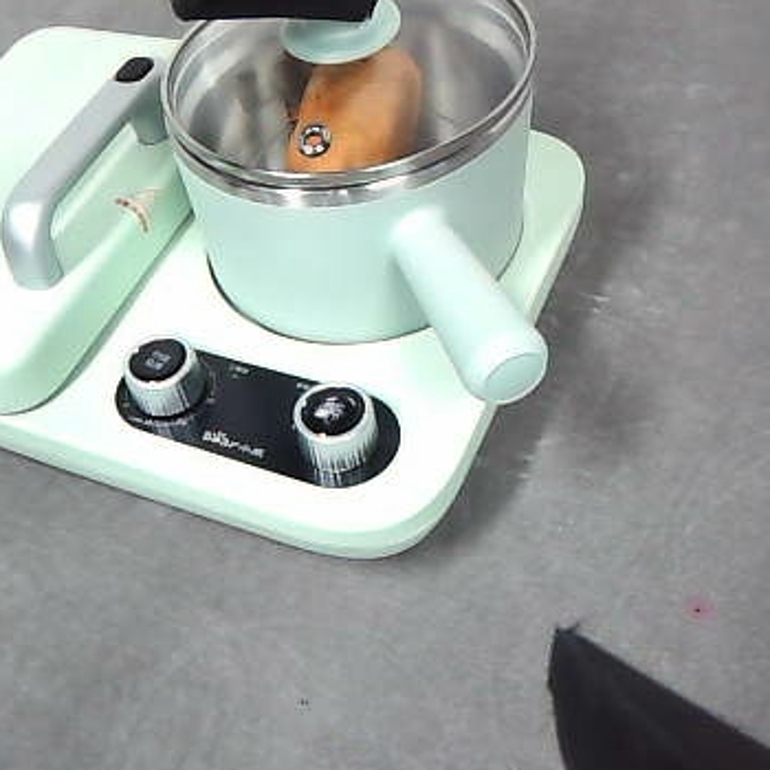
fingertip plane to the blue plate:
Can't see any blue plate.
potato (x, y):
355,113
